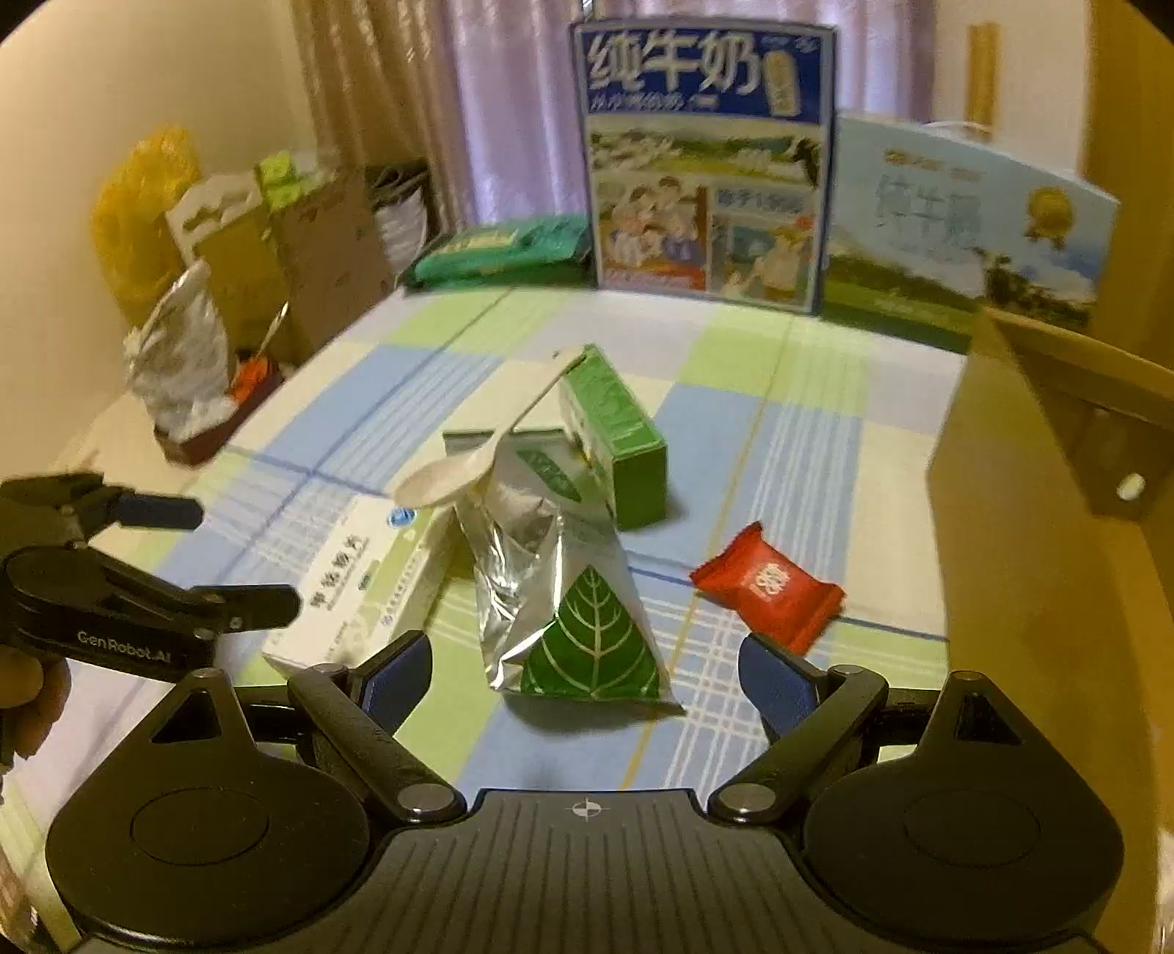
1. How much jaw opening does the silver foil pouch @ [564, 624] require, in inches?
Maybe 3.1 in.
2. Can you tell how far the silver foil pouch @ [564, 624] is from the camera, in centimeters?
Looks like 23.0 cm.
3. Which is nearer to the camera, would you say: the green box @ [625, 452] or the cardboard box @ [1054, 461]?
That's the cardboard box.
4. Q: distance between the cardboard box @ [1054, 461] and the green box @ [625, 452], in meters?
Roughly 0.200 m.
